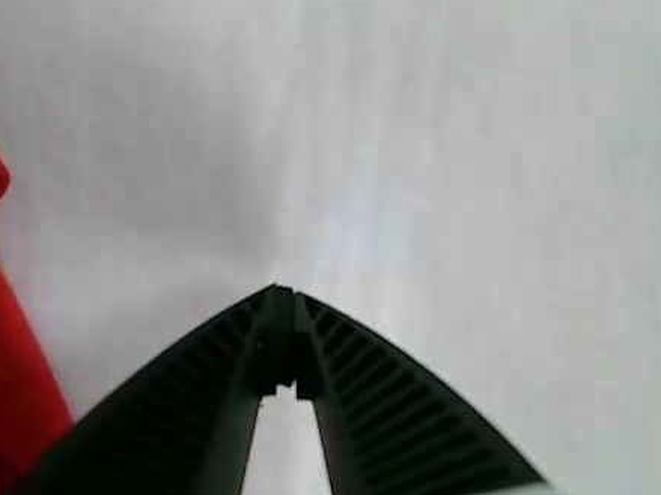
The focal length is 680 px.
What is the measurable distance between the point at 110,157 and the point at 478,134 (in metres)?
0.075

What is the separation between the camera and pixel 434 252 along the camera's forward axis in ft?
0.465

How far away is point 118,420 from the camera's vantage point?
3.71 inches

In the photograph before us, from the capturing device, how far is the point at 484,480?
8.4 centimetres

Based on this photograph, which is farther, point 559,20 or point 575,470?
point 575,470

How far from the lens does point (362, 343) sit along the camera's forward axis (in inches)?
4.44

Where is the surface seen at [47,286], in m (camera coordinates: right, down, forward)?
(-0.063, 0.009, 0.152)

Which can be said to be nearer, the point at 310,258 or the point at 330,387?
the point at 330,387

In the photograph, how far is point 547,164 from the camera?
0.134 m

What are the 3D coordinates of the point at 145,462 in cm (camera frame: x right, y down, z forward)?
(-2.3, 2.7, 8.8)

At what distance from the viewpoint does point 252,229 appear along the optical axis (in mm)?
143

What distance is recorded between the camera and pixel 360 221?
141 mm

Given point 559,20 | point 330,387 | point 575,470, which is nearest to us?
point 330,387

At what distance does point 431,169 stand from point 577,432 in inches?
2.63

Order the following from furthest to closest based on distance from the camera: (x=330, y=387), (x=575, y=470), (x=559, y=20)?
(x=575, y=470) > (x=559, y=20) > (x=330, y=387)

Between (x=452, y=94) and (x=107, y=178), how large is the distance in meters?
0.073

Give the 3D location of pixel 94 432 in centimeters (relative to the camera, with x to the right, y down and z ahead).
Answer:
(-3.1, 2.4, 9.2)

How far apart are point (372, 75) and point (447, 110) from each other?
0.053ft

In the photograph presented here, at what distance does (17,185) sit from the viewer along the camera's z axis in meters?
0.145

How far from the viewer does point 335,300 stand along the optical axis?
0.482 ft

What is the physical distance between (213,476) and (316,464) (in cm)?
7.2
